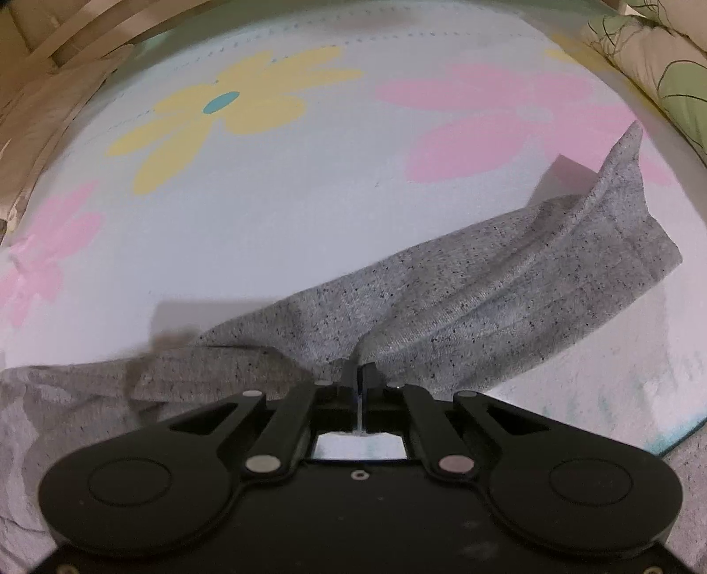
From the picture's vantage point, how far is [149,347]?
21.8 centimetres

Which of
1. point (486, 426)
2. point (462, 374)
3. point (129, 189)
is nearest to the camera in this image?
point (486, 426)

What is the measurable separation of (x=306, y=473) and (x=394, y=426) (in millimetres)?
46

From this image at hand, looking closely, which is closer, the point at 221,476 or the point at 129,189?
the point at 221,476

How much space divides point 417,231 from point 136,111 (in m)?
0.515

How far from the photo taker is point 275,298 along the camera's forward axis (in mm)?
220

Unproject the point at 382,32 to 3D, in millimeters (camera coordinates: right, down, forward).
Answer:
(33, -395, 378)

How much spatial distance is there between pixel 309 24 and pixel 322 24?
29mm

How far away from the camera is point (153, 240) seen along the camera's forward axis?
261 millimetres

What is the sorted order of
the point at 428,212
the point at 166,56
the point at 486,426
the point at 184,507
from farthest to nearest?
the point at 166,56, the point at 428,212, the point at 486,426, the point at 184,507

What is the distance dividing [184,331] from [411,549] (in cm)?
23.1

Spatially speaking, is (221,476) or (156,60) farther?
(156,60)

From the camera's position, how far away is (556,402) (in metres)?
0.148

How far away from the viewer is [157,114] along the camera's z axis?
36.5 cm

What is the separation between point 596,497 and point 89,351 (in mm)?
346

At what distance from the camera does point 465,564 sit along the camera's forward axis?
0.033m

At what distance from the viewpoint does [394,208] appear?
23.6cm

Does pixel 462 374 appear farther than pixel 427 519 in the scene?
Yes

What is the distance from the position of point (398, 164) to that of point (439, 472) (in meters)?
0.246

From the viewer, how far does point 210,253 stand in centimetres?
24.5

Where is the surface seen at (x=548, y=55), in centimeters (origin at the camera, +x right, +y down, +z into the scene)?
(27.2, -34.7, 32.4)

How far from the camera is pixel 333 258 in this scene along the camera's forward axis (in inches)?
8.88

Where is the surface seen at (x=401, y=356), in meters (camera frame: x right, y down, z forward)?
(0.019, 0.030, 0.155)
